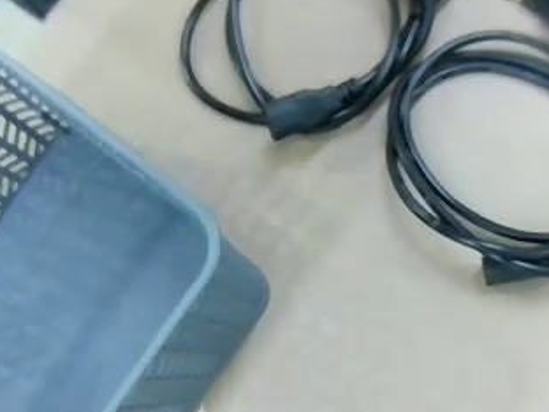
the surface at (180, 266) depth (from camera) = 40 centimetres
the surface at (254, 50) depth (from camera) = 43 centimetres
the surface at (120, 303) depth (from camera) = 40 centimetres
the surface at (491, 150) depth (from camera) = 37 centimetres
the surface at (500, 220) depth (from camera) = 36 centimetres
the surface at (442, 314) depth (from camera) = 35 centimetres
